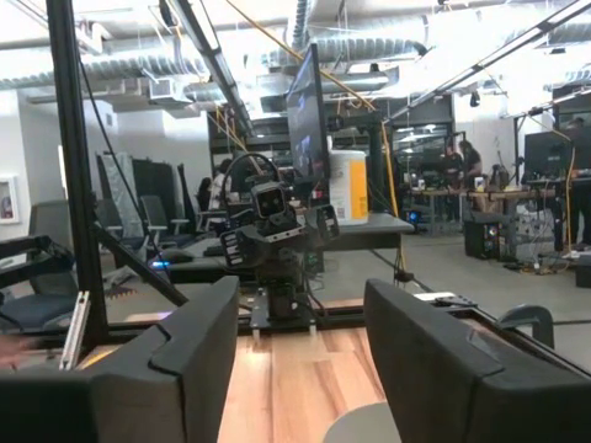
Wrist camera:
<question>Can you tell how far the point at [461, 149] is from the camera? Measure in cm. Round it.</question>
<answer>543 cm</answer>
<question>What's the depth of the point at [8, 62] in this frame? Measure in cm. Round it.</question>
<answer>387 cm</answer>
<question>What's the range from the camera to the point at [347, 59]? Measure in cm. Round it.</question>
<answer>461 cm</answer>
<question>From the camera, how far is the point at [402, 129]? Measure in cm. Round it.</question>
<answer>561 cm</answer>
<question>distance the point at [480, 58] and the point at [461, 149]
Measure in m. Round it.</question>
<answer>1.23 m</answer>
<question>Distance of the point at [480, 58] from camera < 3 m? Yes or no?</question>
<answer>no</answer>
